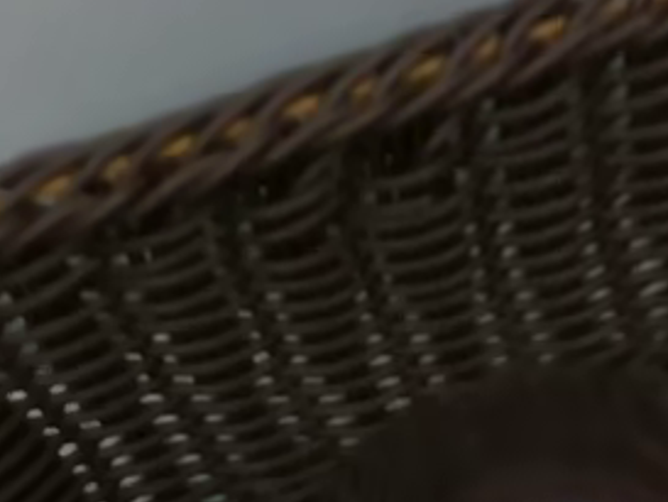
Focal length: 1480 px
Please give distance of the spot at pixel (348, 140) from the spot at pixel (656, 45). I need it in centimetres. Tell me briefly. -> Close to 5.0 cm.
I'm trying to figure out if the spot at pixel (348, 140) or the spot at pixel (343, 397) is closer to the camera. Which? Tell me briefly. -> The spot at pixel (348, 140) is nearer the lens.
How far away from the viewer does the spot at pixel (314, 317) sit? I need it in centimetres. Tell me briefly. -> Close to 25.7 cm.
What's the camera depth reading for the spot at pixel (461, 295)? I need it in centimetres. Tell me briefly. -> About 25.9 cm.
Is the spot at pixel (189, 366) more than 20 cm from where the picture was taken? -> yes
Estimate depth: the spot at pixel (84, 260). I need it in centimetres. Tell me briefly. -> The camera is 23.8 cm from the spot at pixel (84, 260).
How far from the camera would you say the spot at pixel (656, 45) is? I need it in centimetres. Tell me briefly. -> 23.5 cm, roughly.
